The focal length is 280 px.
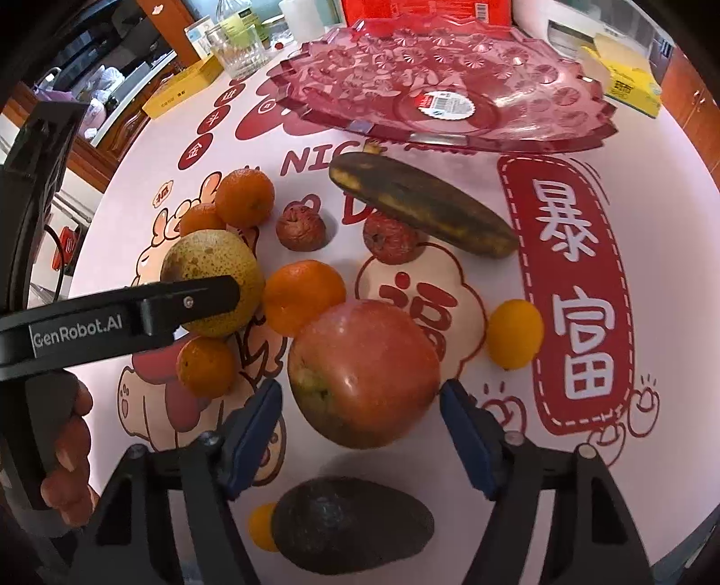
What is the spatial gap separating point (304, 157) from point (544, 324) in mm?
220

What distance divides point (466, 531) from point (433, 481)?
0.147 ft

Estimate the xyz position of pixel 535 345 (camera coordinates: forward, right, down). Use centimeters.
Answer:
(11.7, 8.7, 1.8)

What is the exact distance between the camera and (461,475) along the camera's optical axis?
0.13 metres

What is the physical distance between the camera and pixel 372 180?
126 millimetres

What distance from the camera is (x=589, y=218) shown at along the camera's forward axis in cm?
14.6

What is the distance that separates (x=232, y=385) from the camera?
16.6 cm

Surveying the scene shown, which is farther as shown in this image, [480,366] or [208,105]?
[208,105]

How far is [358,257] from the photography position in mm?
171

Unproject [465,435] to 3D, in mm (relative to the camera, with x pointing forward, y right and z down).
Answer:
(83, 36, 43)

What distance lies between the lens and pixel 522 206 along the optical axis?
159 mm

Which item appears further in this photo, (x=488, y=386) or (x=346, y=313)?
(x=488, y=386)

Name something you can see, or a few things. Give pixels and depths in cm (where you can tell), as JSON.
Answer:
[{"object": "small kumquat", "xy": [515, 333], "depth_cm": 11.8}, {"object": "blackened banana", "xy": [418, 202], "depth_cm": 12.1}, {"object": "pink glass fruit plate", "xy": [517, 54]}, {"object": "yellow pack", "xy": [627, 83]}, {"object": "dark avocado", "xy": [351, 524], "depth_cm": 9.1}, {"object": "red apple", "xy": [364, 371], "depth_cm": 9.8}]

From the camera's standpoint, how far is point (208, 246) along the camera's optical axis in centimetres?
13.2

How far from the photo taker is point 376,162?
0.13 meters

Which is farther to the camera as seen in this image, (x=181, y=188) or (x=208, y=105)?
(x=208, y=105)

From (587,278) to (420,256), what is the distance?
0.390 feet

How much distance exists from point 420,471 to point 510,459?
0.275 ft
